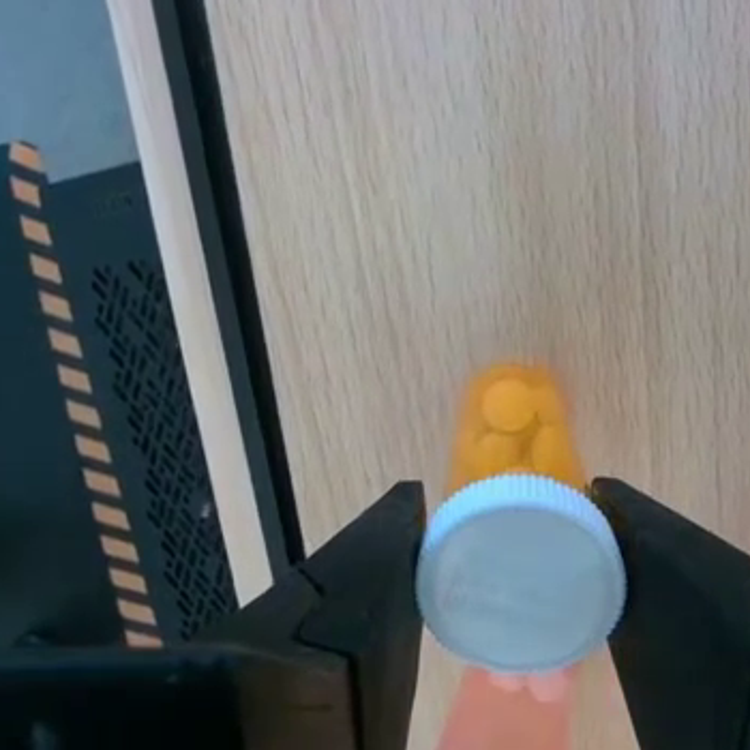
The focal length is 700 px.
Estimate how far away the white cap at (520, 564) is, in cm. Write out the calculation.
Physical size: about 2.5 cm
Edge pixels: (520, 474), (520, 671)
Apparent size = 671 - 474 = 197 px
Depth = focal length * physical size / apparent size = 700 * 2.5 / 197 = 8.9 cm
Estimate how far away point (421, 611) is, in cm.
8.8
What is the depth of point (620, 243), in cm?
13.5
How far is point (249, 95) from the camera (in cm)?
14.3
